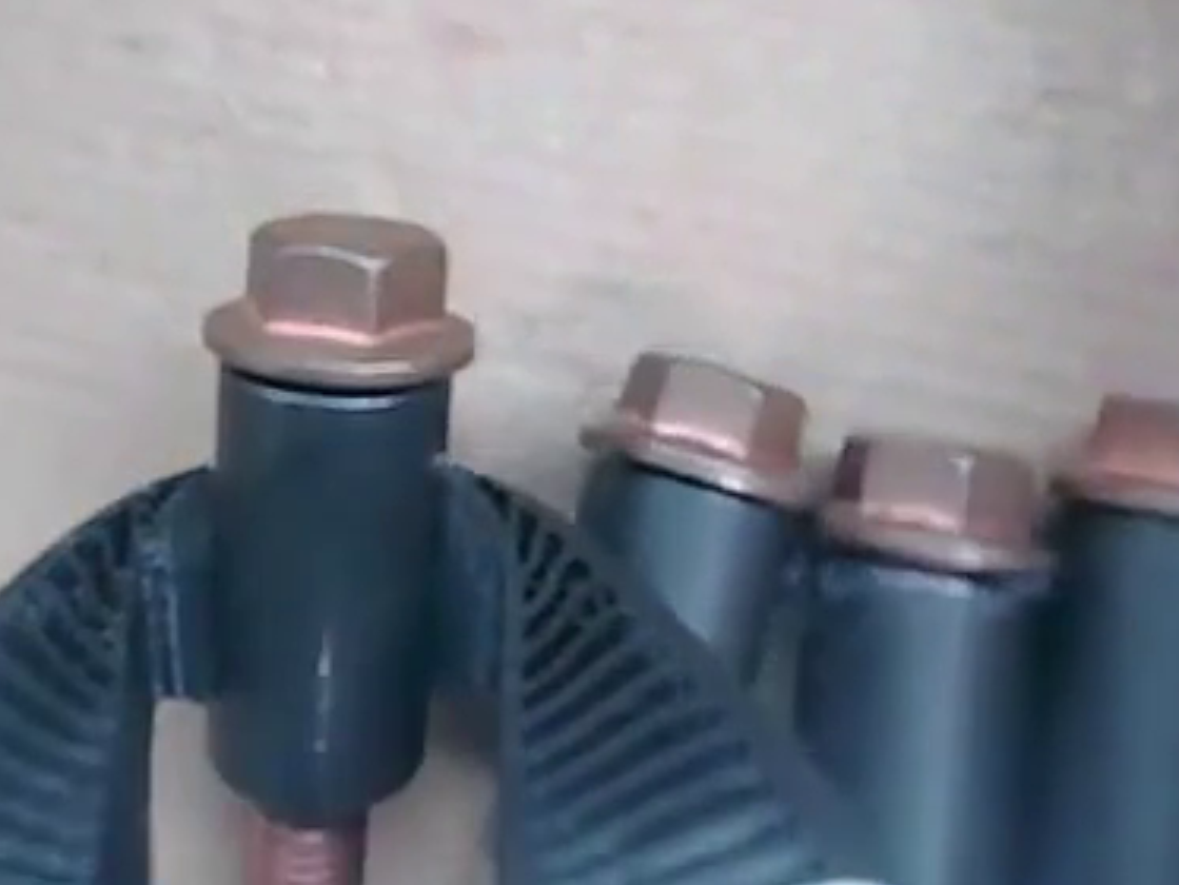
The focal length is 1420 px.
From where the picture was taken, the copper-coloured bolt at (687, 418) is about 5 inches away.
